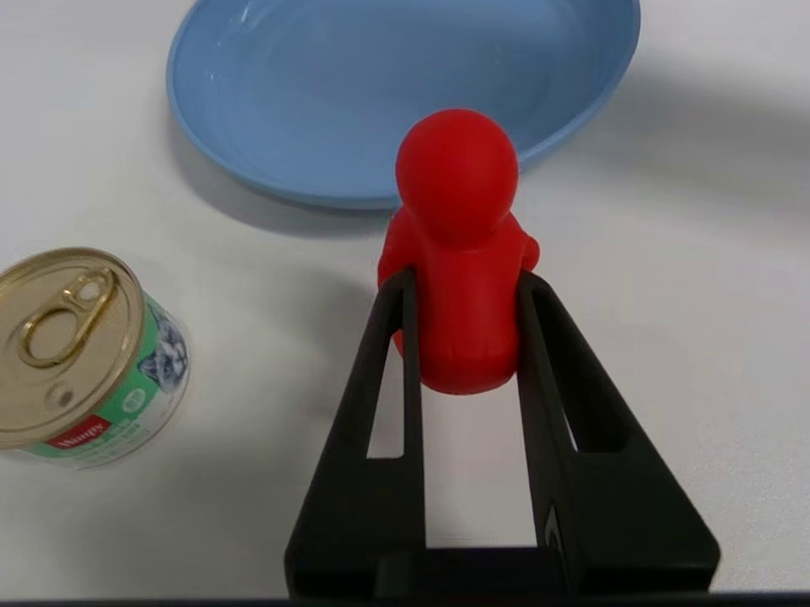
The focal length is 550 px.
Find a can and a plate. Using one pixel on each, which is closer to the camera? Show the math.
Can: at (60, 373), depth ≈ 15.7 cm
Plate: at (307, 78), depth ≈ 25.5 cm
Depths: 15.7 < 25.5
Closer: can
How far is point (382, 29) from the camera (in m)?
0.263
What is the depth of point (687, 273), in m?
0.184
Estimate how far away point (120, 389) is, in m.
0.156
